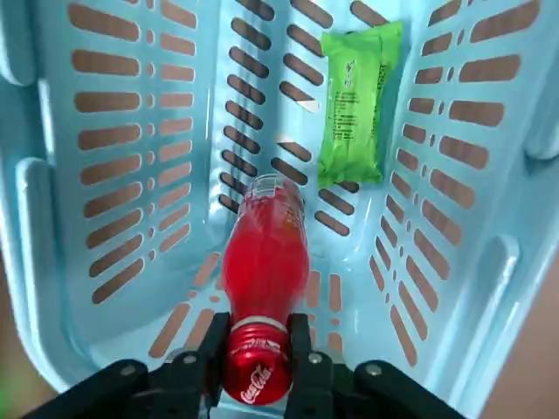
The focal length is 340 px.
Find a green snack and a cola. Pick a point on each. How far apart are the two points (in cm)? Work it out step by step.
Green snack: pixel (360, 104), depth ≈ 25.0 cm
Cola: pixel (263, 253), depth ≈ 16.4 cm
Offset across the image ≈ 12.0 cm
Depth offset = 25.0 - 16.4 = 8.6 cm
Distance = √(offset across the image² + depth offset²) = √(12.0² + 8.6²) = 14.8 cm
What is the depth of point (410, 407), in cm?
8.5
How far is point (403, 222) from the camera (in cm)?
24.1
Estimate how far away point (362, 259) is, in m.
0.316
